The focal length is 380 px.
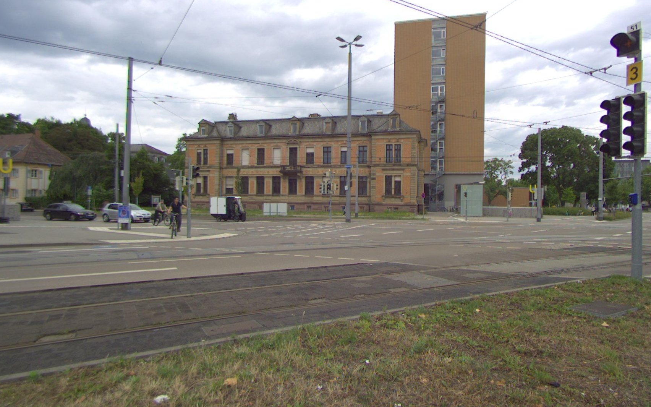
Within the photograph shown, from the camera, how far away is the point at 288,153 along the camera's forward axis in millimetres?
55948

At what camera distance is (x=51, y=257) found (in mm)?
9850

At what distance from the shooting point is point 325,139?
177 feet

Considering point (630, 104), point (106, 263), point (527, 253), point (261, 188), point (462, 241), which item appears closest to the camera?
point (630, 104)

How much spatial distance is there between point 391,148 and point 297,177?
1428cm

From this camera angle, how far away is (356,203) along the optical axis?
173 feet

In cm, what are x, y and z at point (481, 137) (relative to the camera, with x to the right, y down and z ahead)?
(3095, -1256, 7348)

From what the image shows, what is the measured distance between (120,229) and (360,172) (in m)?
37.5

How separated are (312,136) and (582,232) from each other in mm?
39419

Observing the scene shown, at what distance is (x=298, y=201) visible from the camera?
55199 millimetres

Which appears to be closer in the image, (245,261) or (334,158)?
(245,261)

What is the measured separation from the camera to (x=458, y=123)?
7456 cm

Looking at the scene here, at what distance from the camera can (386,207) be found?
5096 cm

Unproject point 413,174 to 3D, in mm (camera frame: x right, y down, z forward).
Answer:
(12479, -3972, 52611)

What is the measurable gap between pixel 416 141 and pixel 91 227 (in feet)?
153

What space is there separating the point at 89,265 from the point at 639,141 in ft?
37.6

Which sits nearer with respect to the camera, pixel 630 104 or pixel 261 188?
pixel 630 104

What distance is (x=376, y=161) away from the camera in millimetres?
51244

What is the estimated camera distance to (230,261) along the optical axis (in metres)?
9.29

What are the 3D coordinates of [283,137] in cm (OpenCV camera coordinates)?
(-615, -944, 5580)

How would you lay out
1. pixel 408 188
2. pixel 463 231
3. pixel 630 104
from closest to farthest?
pixel 630 104, pixel 463 231, pixel 408 188

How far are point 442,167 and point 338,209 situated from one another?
117 feet

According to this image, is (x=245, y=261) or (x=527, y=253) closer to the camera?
(x=245, y=261)
